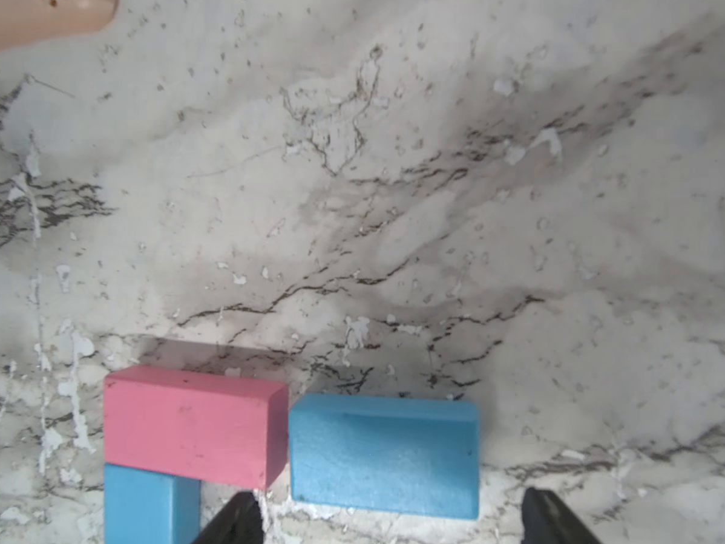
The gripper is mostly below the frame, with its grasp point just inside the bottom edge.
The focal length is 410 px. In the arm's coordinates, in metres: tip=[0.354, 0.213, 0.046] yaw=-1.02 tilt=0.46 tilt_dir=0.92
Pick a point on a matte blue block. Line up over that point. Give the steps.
Matte blue block: pixel (385, 454)
Going straight down, the gripper lands at: (397, 476)
Offset right in the image ~ -0.004 m
Offset up in the image ~ 0.006 m
Image right, in the arm's axes = (cos(yaw), sin(yaw)) = (cos(-1.02), sin(-1.02)) = (0.523, -0.852)
Image up, in the arm's axes = (-sin(yaw), cos(yaw)) = (0.852, 0.523)
Move = offset right * image right + offset up * image up = -0.004 * (0.523, -0.852) + 0.006 * (0.852, 0.523) = (0.003, 0.007) m
Goal = tip + move = (0.354, 0.213) + (0.003, 0.007) = (0.357, 0.220) m
Length of the move = sqrt(0.003**2 + 0.007**2) = 0.008 m
Lined up to begin with (within 0.02 m)? 0.008 < 0.02, so yes
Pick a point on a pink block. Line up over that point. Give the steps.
Pink block: pixel (200, 426)
Going straight down, the gripper lands at: (397, 476)
Offset right in the image ~ -0.065 m
Offset up in the image ~ 0.007 m
Image right, in the arm's axes = (cos(yaw), sin(yaw)) = (cos(-1.02), sin(-1.02)) = (0.523, -0.852)
Image up, in the arm's axes = (-sin(yaw), cos(yaw)) = (0.852, 0.523)
Move = offset right * image right + offset up * image up = -0.065 * (0.523, -0.852) + 0.007 * (0.852, 0.523) = (-0.028, 0.059) m
Goal = tip + move = (0.354, 0.213) + (-0.028, 0.059) = (0.326, 0.272) m
Length of the move = sqrt((-0.028)**2 + 0.059**2) = 0.065 m
Lined up to begin with (within 0.02 m)? 0.065 >= 0.02, so no
